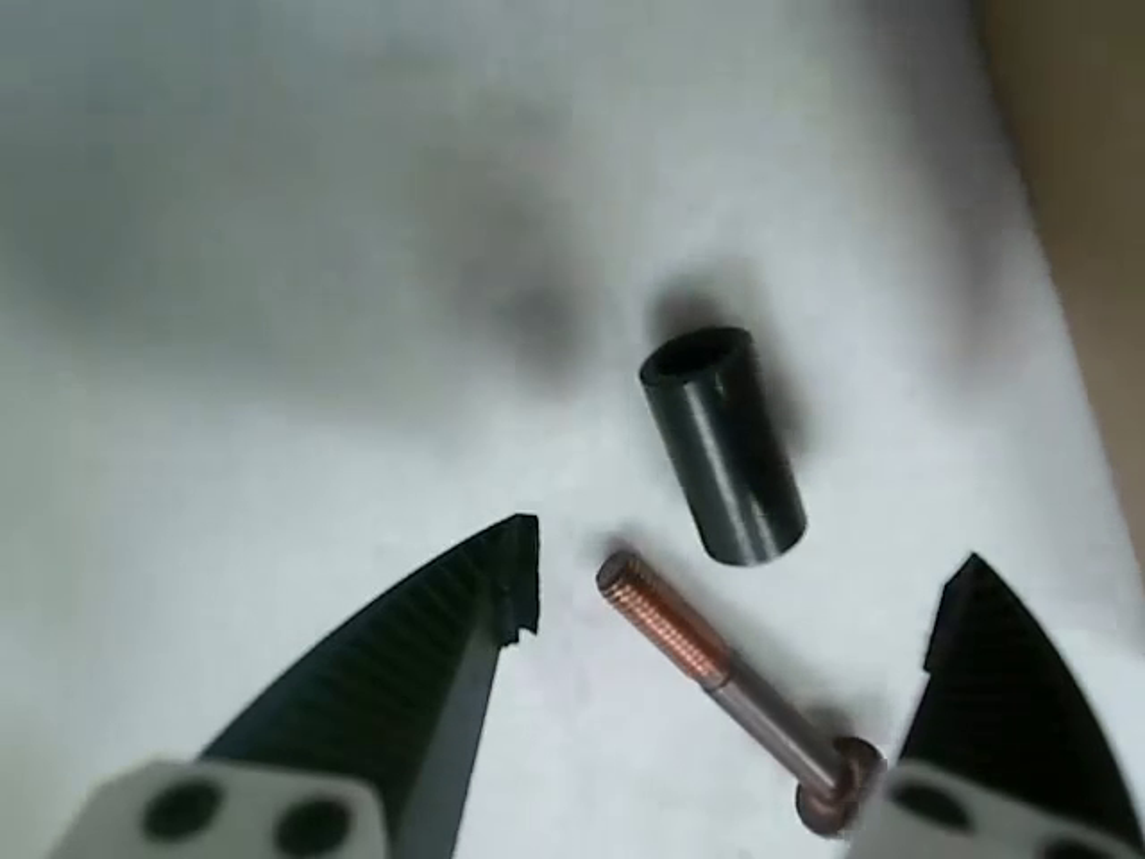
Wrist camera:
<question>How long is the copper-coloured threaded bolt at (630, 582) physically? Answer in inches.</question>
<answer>1.2 in</answer>
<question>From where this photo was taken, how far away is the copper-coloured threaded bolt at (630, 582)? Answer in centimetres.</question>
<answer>14.0 cm</answer>
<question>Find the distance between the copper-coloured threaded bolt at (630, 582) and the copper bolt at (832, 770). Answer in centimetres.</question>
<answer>5.6 cm</answer>
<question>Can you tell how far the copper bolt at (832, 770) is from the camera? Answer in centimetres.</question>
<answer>15.4 cm</answer>
